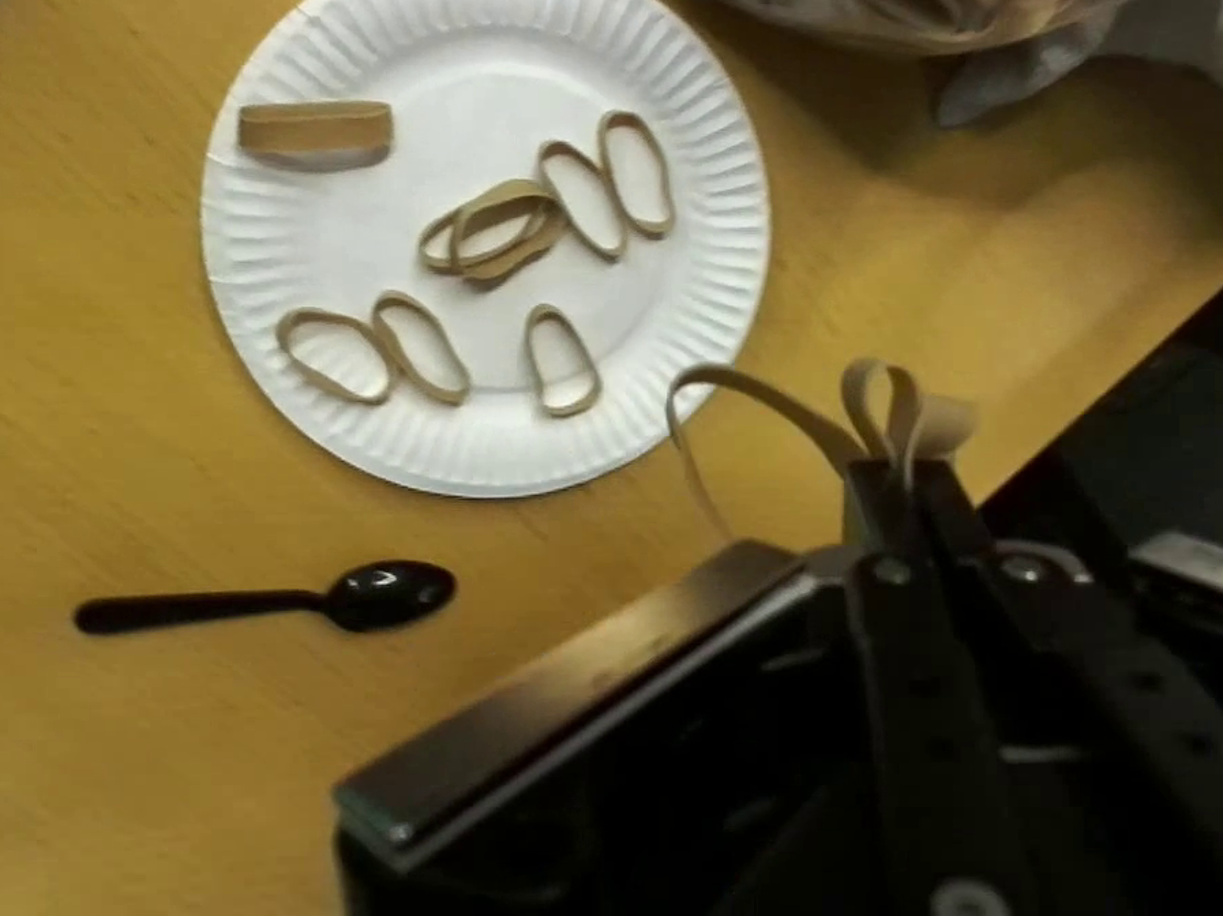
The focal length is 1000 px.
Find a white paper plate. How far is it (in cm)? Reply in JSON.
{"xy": [476, 466], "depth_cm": 44.4}
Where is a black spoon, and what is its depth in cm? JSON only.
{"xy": [387, 594], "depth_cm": 45.3}
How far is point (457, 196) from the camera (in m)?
0.41
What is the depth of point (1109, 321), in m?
0.52
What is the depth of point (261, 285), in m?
0.40
